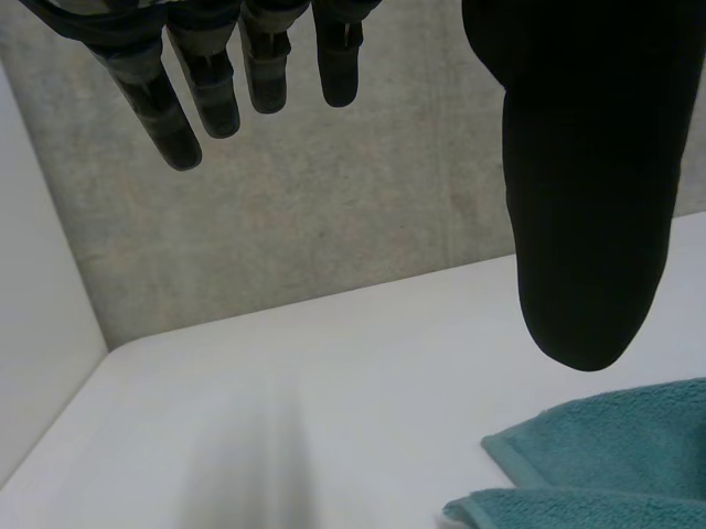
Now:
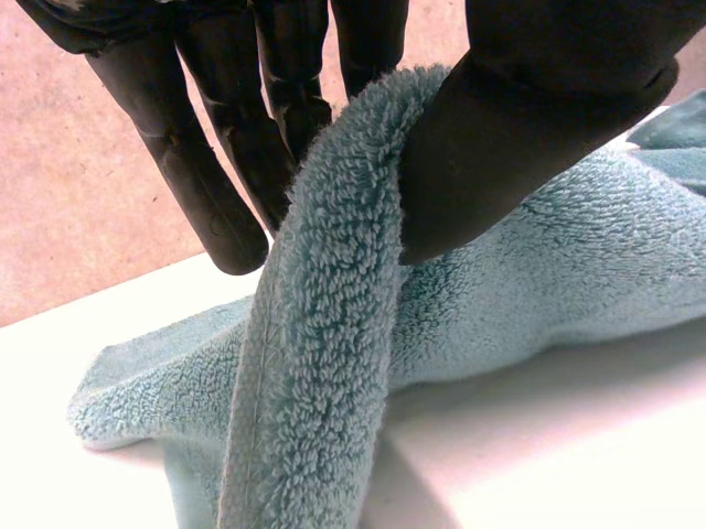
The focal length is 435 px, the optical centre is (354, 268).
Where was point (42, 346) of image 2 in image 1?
[224, 363]
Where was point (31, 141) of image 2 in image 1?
[233, 174]
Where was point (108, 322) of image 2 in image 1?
[278, 350]
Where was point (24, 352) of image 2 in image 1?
[209, 364]
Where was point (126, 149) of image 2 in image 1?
[307, 188]
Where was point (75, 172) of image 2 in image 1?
[262, 204]
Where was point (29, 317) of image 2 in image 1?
[200, 323]
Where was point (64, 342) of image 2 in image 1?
[243, 363]
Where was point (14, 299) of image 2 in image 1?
[193, 305]
